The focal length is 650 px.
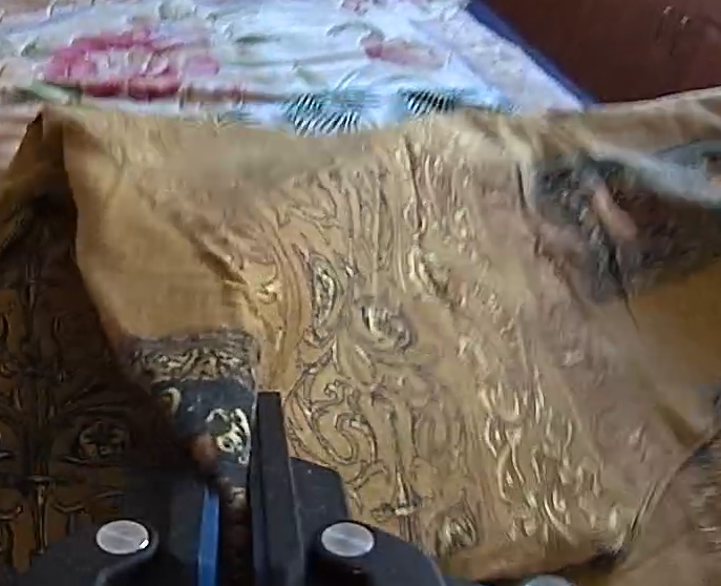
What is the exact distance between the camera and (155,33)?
0.95m

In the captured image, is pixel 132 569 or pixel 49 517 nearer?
pixel 132 569

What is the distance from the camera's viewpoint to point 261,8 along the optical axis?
1.08 m

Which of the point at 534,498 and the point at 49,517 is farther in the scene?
the point at 534,498

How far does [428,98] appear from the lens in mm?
924

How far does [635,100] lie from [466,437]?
5.176 feet

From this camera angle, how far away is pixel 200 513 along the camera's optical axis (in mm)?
84

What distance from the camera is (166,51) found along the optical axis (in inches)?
35.78

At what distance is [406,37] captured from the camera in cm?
109.2

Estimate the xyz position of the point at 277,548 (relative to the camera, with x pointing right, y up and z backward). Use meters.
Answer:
(-0.010, -0.033, -0.079)

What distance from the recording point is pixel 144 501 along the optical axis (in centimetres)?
8.5

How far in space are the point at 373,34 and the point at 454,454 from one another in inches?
40.68

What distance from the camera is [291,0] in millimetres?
1118

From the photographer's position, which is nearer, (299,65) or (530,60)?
(299,65)

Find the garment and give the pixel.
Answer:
(463, 307)

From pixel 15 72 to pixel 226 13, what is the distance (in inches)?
15.45

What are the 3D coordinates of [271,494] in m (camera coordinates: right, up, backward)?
(-0.012, -0.029, -0.089)

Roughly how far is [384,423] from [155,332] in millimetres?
62
